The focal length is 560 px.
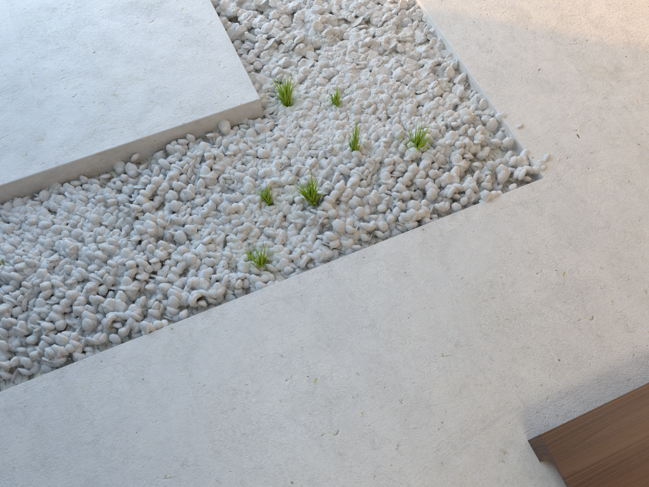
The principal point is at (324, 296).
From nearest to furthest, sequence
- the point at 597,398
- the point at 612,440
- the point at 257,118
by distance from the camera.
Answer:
the point at 612,440 → the point at 597,398 → the point at 257,118

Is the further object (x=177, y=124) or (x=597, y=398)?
(x=177, y=124)

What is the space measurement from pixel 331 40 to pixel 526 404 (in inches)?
64.2

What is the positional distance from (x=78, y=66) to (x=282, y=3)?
0.90m

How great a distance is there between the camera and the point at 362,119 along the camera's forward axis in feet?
7.08

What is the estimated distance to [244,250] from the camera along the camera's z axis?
195 centimetres

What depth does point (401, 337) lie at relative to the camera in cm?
180

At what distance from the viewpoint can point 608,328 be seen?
71.4 inches

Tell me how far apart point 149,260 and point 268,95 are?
0.83 m

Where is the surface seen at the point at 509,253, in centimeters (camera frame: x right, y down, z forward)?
(63, -15, 192)

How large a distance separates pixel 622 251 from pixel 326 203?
1033mm

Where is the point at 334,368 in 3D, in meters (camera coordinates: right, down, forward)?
(0.03, 0.22, 1.76)

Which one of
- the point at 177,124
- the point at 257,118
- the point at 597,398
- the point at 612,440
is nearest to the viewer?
the point at 612,440

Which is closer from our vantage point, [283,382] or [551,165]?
[283,382]

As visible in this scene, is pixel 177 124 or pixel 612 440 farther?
pixel 177 124

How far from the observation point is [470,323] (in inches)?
71.6

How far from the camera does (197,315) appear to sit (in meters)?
1.82

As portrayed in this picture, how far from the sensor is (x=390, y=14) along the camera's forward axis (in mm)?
2381

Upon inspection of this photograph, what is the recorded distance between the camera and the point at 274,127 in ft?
7.10

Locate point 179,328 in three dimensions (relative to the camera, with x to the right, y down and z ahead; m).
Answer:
(-0.47, 0.10, 1.81)

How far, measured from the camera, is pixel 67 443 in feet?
5.45

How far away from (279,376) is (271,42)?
1397mm

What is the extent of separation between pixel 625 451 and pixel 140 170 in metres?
1.85
